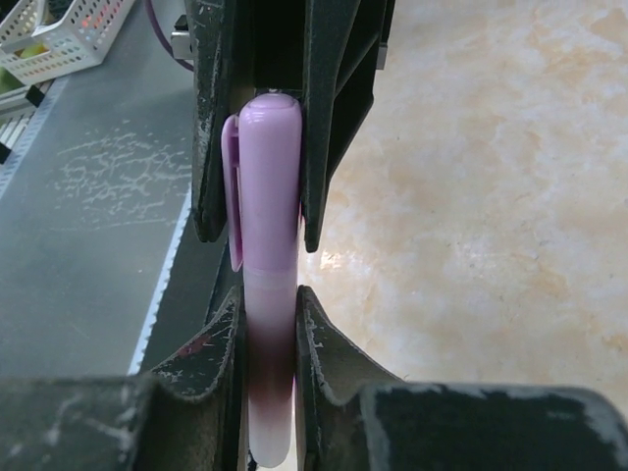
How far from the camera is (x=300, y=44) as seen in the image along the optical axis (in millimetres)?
147

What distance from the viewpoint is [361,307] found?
0.31 meters

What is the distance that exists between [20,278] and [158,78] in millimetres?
311

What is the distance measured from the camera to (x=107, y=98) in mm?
599

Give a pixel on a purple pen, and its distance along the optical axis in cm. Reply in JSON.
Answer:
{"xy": [267, 372], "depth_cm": 11.9}

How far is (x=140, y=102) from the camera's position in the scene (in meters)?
0.56

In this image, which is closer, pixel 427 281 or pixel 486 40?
pixel 427 281

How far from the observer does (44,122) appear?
63.7 centimetres

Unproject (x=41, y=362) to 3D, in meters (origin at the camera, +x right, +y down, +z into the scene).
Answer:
(-0.260, 0.121, 0.385)

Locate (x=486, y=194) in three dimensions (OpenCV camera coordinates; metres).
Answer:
(0.125, -0.030, 0.317)

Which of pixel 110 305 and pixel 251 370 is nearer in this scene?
pixel 251 370

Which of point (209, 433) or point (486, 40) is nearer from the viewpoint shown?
point (209, 433)

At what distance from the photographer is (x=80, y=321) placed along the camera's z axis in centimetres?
39.3

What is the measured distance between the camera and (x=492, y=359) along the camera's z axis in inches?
10.26

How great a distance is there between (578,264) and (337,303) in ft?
0.51

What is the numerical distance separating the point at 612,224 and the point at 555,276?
49 millimetres

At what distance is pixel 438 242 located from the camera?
12.27 inches

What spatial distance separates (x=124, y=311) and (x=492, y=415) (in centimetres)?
39.8
